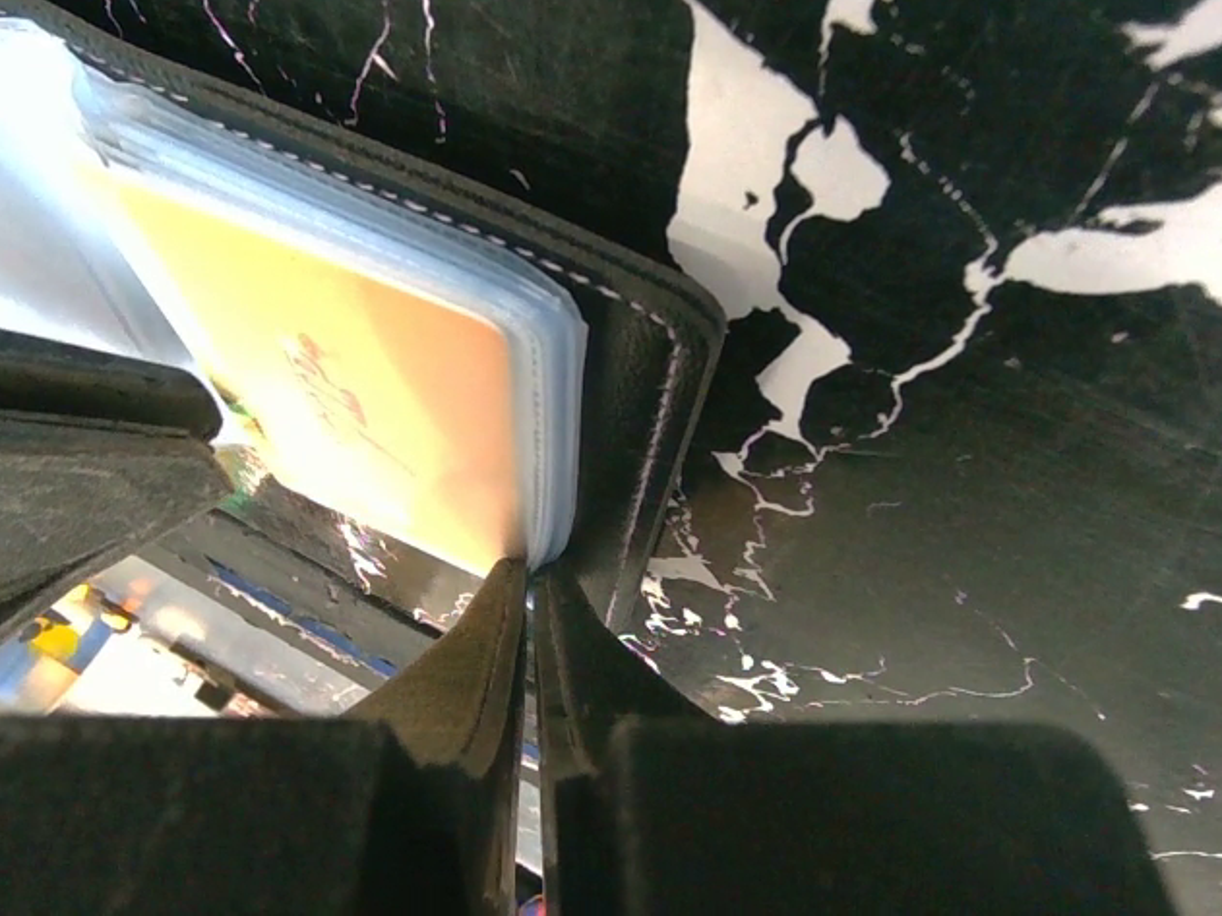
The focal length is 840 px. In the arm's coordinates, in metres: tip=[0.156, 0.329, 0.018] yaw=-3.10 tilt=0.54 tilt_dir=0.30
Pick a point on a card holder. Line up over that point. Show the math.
Card holder: pixel (655, 320)
Spot straight below the gripper: (543, 544)
Error right in the image ≈ 0.016 m
Error up in the image ≈ 0.077 m
Image right, in the arm's axes = (cos(yaw), sin(yaw)) = (cos(-3.10), sin(-3.10)) = (-0.999, -0.042)
Image up, in the arm's axes = (-sin(yaw), cos(yaw)) = (0.042, -0.999)
Move = error right × image right + error up × image up = 0.016 × (-0.999, -0.042) + 0.077 × (0.042, -0.999) = (-0.013, -0.078) m
New position = tip + move = (0.156, 0.329) + (-0.013, -0.078) = (0.143, 0.251) m
Distance to move = √((-0.013)² + (-0.078)²) = 0.079 m
Lined up before moving (within 0.02 m)? 0.079 ≥ 0.02, so no
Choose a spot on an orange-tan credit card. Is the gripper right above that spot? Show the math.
Orange-tan credit card: pixel (365, 372)
Spot straight below the gripper: (543, 544)
Error right in the image ≈ -0.019 m
Error up in the image ≈ 0.053 m
Image right, in the arm's axes = (cos(yaw), sin(yaw)) = (cos(-3.10), sin(-3.10)) = (-0.999, -0.042)
Image up, in the arm's axes = (-sin(yaw), cos(yaw)) = (0.042, -0.999)
Move = error right × image right + error up × image up = -0.019 × (-0.999, -0.042) + 0.053 × (0.042, -0.999) = (0.021, -0.052) m
New position = tip + move = (0.156, 0.329) + (0.021, -0.052) = (0.177, 0.277) m
Distance to move = √(0.021² + (-0.052)²) = 0.056 m
Lined up (within 0.02 m)? 0.056 ≥ 0.02, so no
